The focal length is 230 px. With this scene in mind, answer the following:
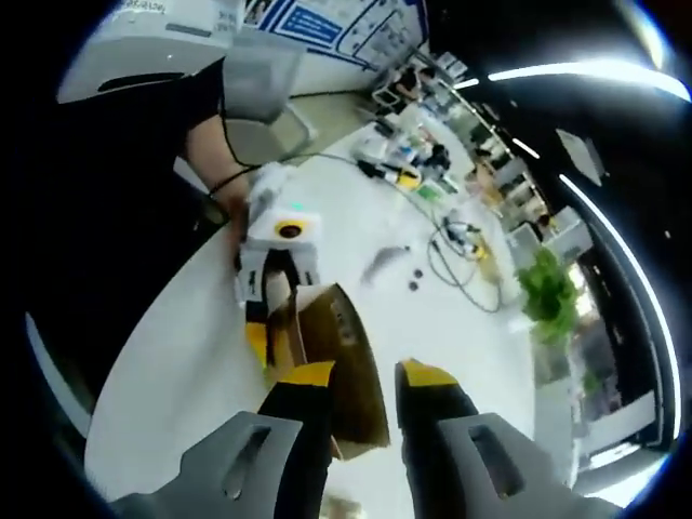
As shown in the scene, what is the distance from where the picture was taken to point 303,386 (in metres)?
0.078

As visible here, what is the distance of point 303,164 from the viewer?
476 millimetres

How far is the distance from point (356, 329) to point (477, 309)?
622 millimetres

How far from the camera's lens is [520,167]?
4463mm

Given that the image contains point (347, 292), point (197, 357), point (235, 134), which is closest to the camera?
point (197, 357)

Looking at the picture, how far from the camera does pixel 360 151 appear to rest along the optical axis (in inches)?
23.42

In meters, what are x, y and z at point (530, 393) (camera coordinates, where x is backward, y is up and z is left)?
(-0.661, -0.568, -0.711)

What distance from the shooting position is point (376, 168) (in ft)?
1.974

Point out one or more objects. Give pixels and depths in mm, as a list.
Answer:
- box (344,357): 146 mm

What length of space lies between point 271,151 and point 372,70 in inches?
179.72

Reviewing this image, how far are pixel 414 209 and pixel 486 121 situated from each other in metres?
5.489

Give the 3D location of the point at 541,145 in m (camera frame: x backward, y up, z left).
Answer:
(-3.548, 2.607, -4.024)

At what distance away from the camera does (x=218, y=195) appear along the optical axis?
277mm

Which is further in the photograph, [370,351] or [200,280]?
[200,280]

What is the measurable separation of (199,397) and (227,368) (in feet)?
0.175

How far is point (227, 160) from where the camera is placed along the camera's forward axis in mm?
280

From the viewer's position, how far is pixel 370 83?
14.269 ft

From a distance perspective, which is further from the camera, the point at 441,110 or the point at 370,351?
the point at 441,110
